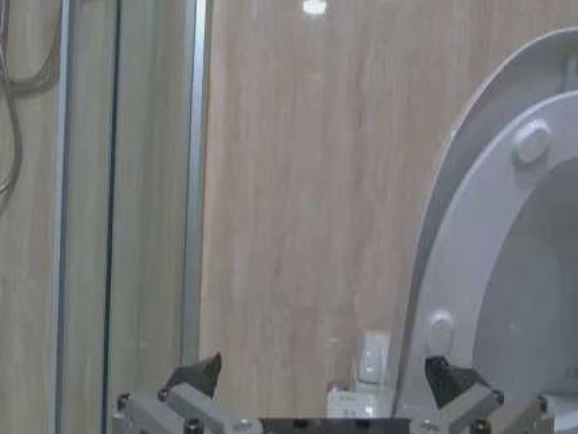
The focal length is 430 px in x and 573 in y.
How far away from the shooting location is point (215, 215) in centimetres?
101.2

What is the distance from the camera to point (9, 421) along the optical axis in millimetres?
1025

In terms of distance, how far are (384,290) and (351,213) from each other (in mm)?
157

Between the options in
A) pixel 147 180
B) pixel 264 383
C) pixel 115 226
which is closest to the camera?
pixel 115 226

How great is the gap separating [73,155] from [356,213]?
2.039ft

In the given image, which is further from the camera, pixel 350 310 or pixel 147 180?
pixel 350 310

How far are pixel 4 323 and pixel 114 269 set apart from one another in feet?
2.043

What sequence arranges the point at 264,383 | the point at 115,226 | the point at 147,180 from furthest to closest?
the point at 264,383 → the point at 147,180 → the point at 115,226

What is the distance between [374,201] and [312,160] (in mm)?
162

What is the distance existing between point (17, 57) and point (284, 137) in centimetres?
64.6

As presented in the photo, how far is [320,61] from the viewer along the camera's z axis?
1.019 metres

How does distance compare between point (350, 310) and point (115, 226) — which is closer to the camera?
point (115, 226)

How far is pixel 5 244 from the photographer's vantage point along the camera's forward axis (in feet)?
3.417

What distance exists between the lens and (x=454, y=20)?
1006 millimetres

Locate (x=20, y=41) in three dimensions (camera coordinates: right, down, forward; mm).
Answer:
(-634, -310, 1046)

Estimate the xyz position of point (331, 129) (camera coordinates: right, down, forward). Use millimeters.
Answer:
(100, -154, 1012)

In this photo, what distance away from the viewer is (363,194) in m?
1.002

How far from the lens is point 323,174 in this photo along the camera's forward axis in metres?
1.008

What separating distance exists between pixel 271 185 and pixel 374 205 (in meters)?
0.244

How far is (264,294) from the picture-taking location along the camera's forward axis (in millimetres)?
997

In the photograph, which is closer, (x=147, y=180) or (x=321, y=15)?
(x=147, y=180)

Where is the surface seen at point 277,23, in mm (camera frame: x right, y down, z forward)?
(-27, -344, 1027)

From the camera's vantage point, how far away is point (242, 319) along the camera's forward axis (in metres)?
0.994
